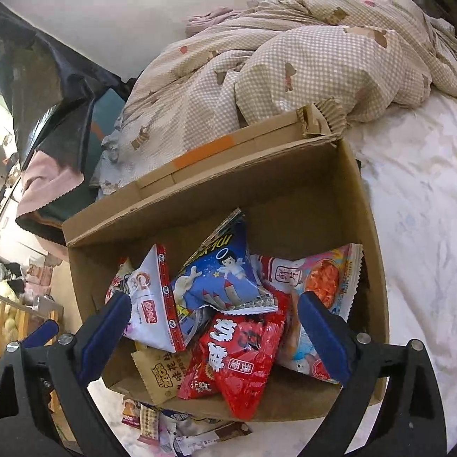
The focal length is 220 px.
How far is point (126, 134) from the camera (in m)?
0.55
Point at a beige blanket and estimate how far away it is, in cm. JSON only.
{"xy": [290, 54], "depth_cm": 22.8}
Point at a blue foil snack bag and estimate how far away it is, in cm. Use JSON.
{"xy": [218, 278], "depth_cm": 16.5}
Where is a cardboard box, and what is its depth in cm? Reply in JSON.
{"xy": [300, 192], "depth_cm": 20.1}
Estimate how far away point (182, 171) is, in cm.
32.3
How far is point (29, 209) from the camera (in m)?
0.38
